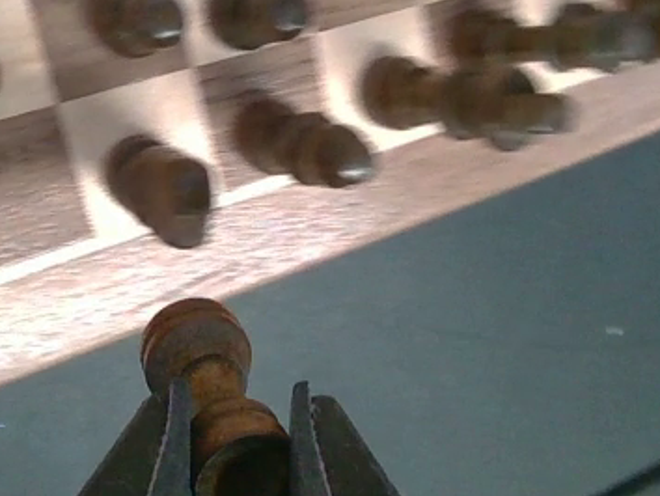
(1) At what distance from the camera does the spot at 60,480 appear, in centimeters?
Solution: 19.1 centimeters
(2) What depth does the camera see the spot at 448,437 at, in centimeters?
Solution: 25.5 centimeters
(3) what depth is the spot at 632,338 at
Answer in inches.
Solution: 11.3 inches
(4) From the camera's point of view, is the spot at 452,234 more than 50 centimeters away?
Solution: No
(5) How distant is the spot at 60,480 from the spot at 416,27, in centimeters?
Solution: 14.9 centimeters
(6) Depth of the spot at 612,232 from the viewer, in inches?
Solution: 10.6 inches
